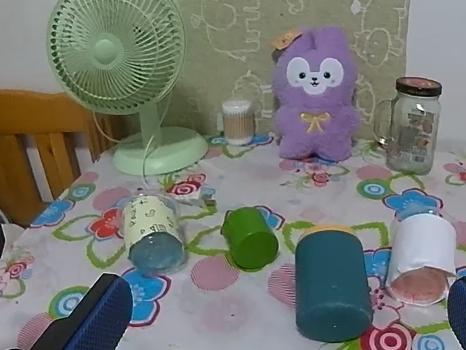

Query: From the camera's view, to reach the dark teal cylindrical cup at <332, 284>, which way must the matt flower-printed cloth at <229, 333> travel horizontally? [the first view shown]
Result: right
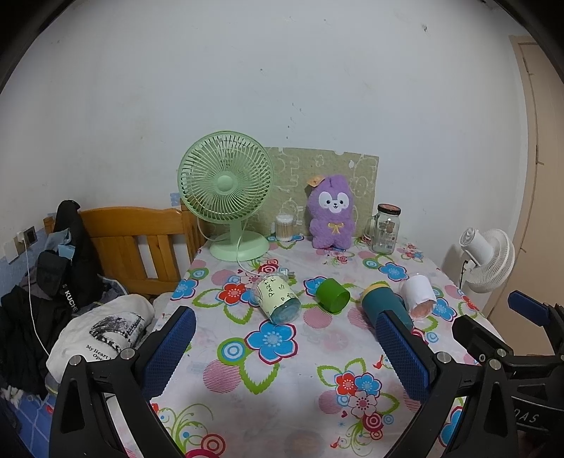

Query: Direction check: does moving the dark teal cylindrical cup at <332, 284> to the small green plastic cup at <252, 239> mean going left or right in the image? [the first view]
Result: left
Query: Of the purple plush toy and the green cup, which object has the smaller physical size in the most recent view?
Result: green cup
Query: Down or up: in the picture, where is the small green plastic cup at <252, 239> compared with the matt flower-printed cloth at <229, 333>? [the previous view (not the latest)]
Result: up
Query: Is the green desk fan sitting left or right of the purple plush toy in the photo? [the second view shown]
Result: left
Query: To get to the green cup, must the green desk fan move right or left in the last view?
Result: right
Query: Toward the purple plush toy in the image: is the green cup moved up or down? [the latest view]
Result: up
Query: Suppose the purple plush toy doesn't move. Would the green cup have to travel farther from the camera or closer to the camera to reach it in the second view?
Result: farther
